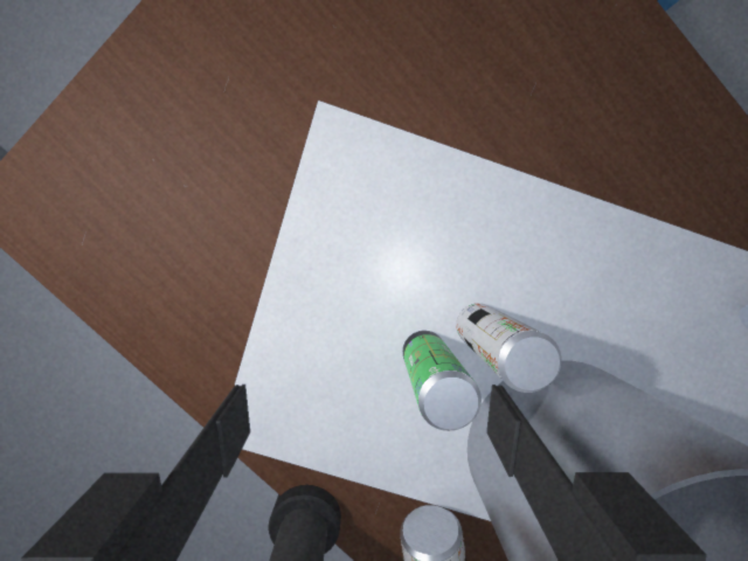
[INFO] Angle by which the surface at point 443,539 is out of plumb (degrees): 0
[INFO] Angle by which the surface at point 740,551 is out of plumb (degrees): 0
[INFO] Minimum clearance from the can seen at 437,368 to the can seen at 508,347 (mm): 20
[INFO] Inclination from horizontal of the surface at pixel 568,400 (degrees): 90
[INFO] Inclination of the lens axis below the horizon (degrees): 84
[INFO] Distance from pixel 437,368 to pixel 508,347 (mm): 60
